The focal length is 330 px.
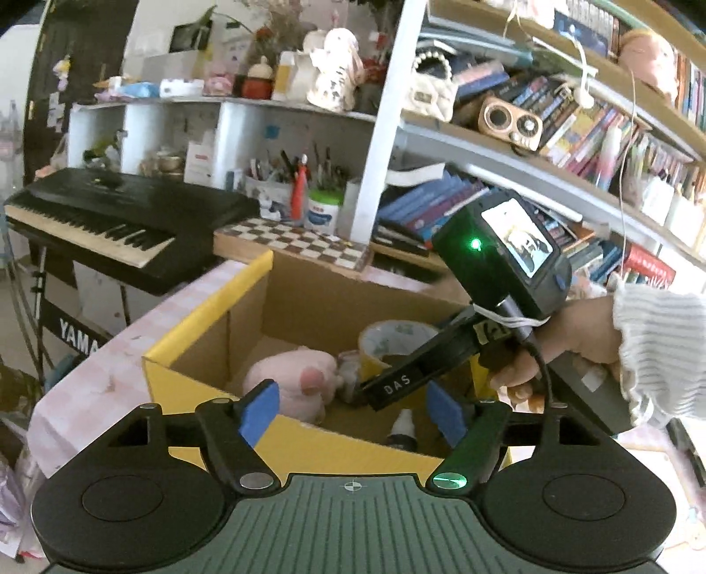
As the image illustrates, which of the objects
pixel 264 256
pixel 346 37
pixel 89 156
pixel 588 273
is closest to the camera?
pixel 264 256

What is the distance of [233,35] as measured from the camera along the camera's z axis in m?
0.736

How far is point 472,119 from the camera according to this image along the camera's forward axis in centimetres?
56.7

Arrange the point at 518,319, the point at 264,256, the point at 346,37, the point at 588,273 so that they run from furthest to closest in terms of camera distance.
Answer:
1. the point at 588,273
2. the point at 346,37
3. the point at 264,256
4. the point at 518,319

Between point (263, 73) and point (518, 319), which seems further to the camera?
point (263, 73)

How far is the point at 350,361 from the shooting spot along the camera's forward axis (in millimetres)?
343

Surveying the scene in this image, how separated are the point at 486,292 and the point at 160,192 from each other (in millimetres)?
807

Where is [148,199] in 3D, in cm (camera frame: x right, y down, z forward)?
(-49.9, -25.2, 65.6)

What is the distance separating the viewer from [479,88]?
1.800 feet

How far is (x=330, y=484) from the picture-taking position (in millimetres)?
59

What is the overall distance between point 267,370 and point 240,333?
9.2 cm

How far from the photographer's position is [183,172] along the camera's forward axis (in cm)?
84.4

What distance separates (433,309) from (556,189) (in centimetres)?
59.6

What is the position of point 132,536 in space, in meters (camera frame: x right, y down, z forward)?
(-0.039, 0.041, 0.037)

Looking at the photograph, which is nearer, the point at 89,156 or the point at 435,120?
the point at 435,120

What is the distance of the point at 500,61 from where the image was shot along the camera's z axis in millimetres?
497

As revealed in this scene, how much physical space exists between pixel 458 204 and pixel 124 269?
0.679m

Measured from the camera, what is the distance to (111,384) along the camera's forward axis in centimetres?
27.0

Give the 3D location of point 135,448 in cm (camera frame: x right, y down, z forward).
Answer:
(-5.4, 3.5, 6.2)

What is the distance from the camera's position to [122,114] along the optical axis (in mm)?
860

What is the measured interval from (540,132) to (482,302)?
58.9 centimetres

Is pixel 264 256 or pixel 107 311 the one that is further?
pixel 107 311

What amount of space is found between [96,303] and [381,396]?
135.1 centimetres
